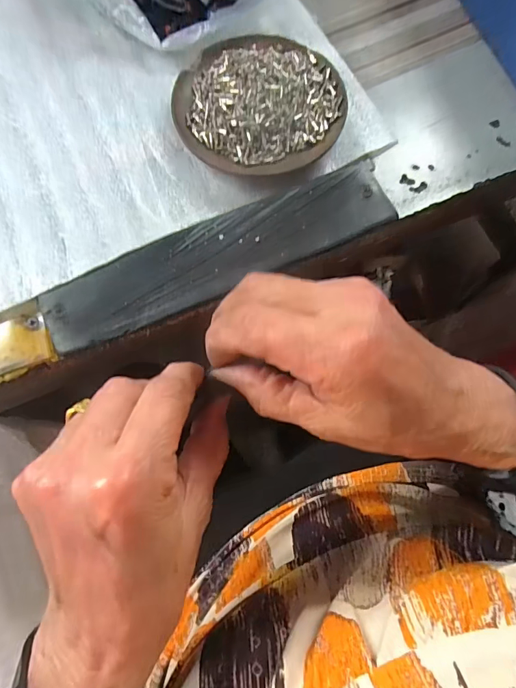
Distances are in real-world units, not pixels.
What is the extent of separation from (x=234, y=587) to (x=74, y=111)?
1.150 feet

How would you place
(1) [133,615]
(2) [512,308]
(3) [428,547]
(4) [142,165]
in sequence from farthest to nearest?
(2) [512,308], (4) [142,165], (3) [428,547], (1) [133,615]

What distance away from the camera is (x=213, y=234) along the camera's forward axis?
258 millimetres

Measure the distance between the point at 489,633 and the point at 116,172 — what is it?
32.2 centimetres

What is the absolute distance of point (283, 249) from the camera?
0.25 metres

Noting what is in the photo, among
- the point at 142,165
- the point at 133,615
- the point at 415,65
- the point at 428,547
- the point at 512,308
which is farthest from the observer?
the point at 512,308

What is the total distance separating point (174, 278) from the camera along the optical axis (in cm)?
25.0

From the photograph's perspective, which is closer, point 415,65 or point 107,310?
point 107,310

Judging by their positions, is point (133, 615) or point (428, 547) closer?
point (133, 615)

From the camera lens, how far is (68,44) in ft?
0.97

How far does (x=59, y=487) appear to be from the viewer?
0.13 meters

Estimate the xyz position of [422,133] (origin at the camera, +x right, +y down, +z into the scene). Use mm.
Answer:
(120, -153, 294)

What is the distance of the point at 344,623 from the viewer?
18.9 centimetres

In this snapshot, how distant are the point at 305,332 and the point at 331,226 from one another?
5.44 inches

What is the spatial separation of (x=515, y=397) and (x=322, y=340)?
0.372 ft

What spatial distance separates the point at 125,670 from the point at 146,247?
0.689 ft

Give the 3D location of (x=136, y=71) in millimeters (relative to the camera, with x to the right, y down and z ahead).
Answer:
(-89, -199, 295)

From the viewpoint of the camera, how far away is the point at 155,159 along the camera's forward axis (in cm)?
28.1

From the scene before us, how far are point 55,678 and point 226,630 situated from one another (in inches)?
4.38

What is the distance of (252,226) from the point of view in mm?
259

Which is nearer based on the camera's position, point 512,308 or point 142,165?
point 142,165

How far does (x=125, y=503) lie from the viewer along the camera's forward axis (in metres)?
0.13

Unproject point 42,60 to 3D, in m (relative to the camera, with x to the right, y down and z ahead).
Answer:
(-0.158, -0.207, 0.296)
